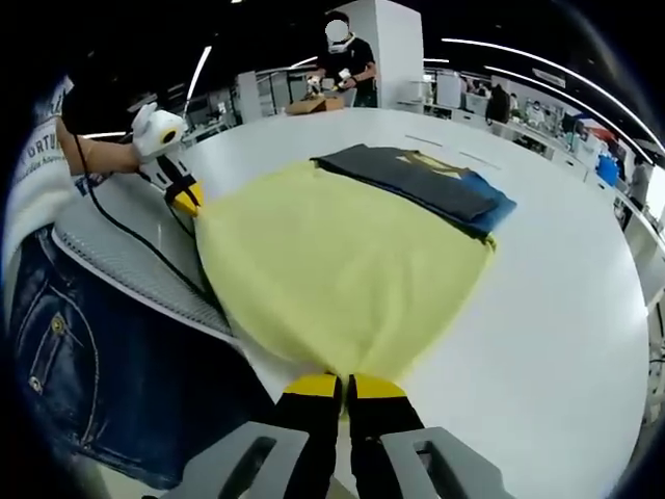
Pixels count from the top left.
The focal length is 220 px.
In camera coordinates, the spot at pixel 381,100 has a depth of 208 centimeters.
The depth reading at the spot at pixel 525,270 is 16 centimeters.
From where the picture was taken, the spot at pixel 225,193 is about 33 centimeters away.
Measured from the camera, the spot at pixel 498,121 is 134 centimeters away.
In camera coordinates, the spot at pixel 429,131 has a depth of 58 centimeters.
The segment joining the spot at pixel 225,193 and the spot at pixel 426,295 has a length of 35 centimeters.
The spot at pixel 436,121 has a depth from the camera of 78 centimeters.
